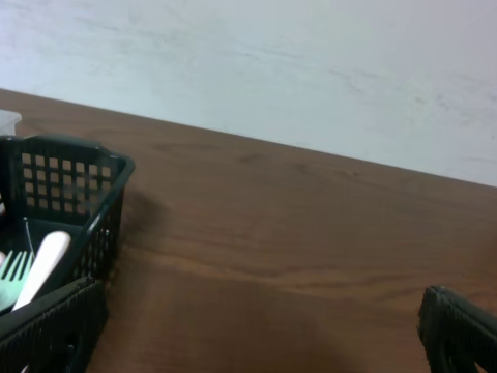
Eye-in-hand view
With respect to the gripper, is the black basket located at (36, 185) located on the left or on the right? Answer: left
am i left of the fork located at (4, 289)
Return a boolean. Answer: False
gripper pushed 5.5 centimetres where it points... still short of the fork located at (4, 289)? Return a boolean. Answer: True
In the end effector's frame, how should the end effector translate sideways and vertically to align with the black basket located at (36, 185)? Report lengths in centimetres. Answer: 21.8 to the left / 6.4 down
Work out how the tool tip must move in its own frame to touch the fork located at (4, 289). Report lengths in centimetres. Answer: 20.1 to the left / 11.1 down / 13.0 forward
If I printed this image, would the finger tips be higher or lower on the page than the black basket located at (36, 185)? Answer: Lower
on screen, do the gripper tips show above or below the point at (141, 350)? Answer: Above
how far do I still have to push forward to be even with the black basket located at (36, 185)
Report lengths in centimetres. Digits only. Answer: 22.1
